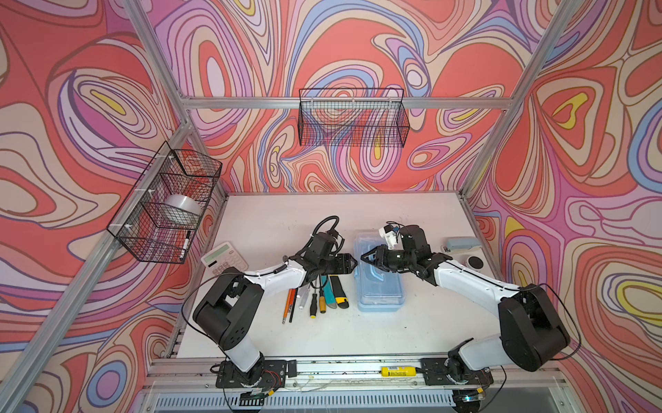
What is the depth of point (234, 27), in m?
0.77
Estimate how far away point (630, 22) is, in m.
0.57
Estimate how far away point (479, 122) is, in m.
1.01
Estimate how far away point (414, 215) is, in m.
1.15
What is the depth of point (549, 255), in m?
0.78
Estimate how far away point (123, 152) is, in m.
0.68
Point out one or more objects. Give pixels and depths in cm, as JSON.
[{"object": "orange handled hex key", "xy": [288, 299], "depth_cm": 89.0}, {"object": "blue plastic tool box", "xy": [378, 289], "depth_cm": 83.3}, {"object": "teal utility knife", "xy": [330, 298], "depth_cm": 89.8}, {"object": "yellow handled screwdriver", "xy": [322, 302], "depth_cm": 87.7}, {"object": "aluminium base rail", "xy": [531, 372], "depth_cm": 44.1}, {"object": "grey stapler", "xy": [452, 243], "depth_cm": 98.4}]
